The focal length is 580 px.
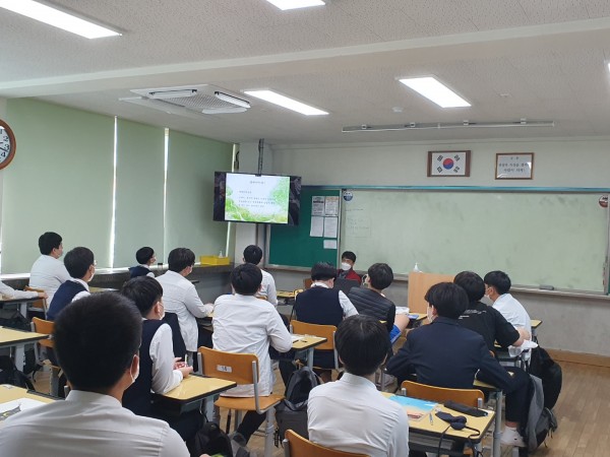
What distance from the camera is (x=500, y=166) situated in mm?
7680

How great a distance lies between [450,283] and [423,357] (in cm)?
45

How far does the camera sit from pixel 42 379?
17.7ft

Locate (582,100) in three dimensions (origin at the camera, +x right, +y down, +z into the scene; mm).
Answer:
(2539, -1179, 5312)

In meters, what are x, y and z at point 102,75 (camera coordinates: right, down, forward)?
(-1.82, -1.37, 5.19)

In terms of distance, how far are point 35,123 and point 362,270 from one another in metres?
4.74

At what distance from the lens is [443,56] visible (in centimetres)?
390

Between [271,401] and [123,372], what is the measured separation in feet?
7.52

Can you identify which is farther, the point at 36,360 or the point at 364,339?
the point at 36,360

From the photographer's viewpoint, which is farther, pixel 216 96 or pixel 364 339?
pixel 216 96

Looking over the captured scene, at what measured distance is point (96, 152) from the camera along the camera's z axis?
23.5 feet

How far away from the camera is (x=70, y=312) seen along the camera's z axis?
128 cm

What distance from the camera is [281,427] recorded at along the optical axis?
9.39 feet

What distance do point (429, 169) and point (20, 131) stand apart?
5179 millimetres

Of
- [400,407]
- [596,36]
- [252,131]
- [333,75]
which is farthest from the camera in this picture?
[252,131]

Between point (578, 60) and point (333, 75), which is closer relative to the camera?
point (578, 60)

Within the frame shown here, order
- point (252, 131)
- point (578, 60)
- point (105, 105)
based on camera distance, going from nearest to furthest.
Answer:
1. point (578, 60)
2. point (105, 105)
3. point (252, 131)

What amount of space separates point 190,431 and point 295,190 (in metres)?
5.89

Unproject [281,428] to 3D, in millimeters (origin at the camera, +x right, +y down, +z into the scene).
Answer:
(-118, 990, 2873)

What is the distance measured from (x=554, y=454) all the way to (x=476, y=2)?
3.17 meters

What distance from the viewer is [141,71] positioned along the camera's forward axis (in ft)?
16.2

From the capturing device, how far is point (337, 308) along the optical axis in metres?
4.58

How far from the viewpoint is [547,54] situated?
12.9 ft
